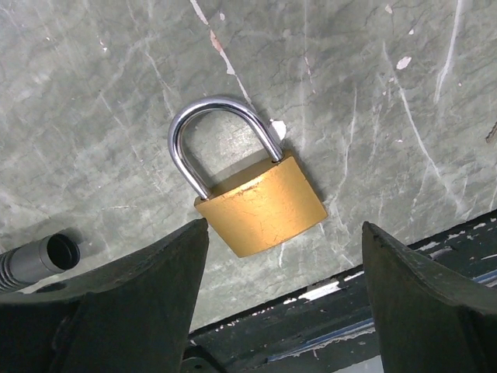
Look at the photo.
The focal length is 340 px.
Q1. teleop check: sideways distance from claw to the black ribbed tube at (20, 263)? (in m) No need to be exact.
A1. 0.16 m left

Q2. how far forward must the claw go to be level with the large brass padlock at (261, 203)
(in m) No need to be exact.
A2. approximately 0.04 m

